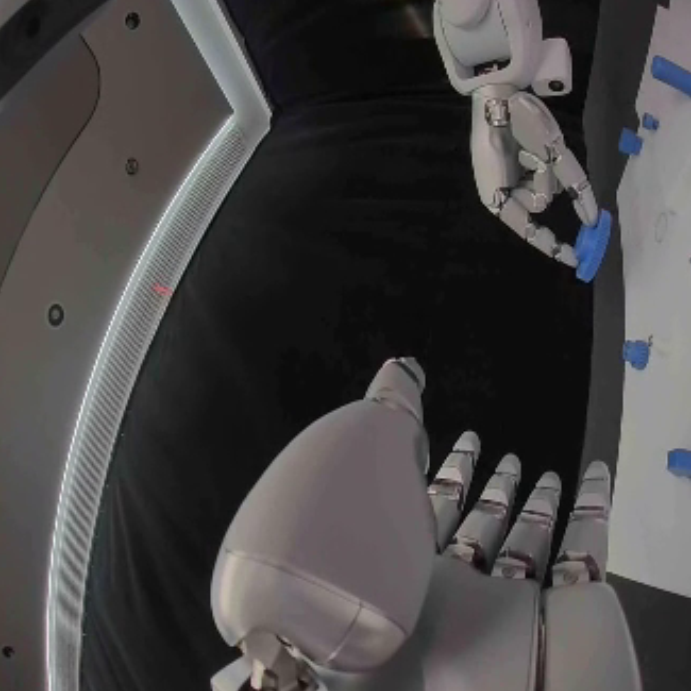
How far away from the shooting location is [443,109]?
1038 mm

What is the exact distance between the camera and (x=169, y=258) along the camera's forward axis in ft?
4.145

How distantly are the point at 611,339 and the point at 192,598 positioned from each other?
1.110 m

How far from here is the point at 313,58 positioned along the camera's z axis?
3.914ft

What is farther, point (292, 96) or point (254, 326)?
point (292, 96)

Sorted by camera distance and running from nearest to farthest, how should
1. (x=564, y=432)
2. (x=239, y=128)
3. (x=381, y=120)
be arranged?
1. (x=564, y=432)
2. (x=381, y=120)
3. (x=239, y=128)

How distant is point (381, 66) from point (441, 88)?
27.7 cm

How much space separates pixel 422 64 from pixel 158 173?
48.03 inches

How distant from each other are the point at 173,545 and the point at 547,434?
1.129 meters

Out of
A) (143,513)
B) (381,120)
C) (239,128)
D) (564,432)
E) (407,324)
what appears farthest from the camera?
(239,128)

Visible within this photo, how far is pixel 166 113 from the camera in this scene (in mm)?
1090

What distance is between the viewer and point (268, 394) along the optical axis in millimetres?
844

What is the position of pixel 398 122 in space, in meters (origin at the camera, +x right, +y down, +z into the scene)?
(0.200, -0.759, 1.099)

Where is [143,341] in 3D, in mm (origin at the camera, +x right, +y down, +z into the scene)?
(-964, -36, 1227)

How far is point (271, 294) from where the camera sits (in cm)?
99.1

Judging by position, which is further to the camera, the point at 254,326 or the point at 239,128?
the point at 239,128

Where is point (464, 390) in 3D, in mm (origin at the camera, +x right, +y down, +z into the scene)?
(270, 79, 626)

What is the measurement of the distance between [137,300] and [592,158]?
161.7 centimetres

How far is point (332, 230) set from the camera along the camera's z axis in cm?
98.4

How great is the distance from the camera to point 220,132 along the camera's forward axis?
1.327 meters

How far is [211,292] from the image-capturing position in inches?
45.33

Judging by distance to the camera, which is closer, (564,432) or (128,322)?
(564,432)

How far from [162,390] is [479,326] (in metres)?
1.171
